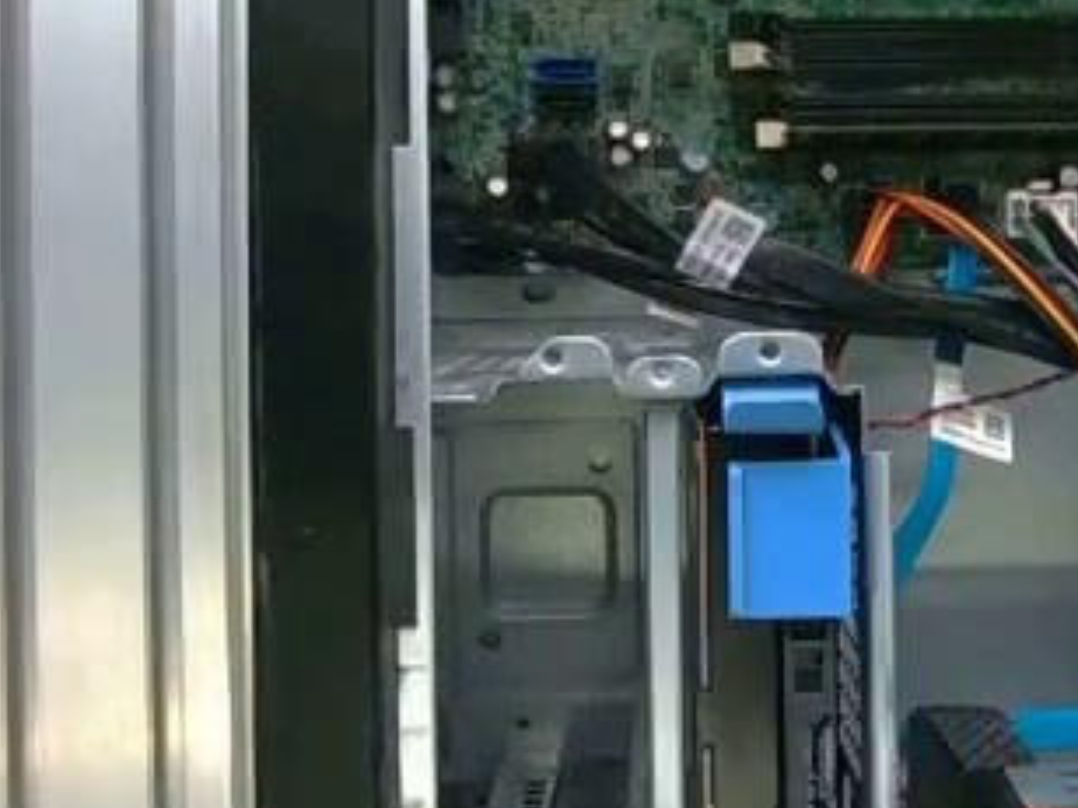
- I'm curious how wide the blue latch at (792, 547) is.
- 2.1 centimetres
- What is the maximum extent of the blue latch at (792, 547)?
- 4.0 centimetres
